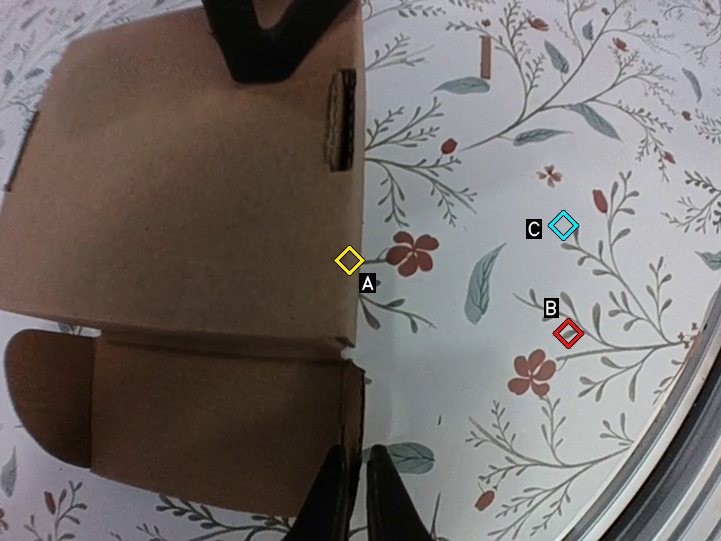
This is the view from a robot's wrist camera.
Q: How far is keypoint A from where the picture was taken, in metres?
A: Roughly 0.081m.
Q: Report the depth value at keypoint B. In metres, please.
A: I'd estimate 0.129m.
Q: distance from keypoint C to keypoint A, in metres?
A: About 0.104m, straight-line.
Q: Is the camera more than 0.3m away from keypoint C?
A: No.
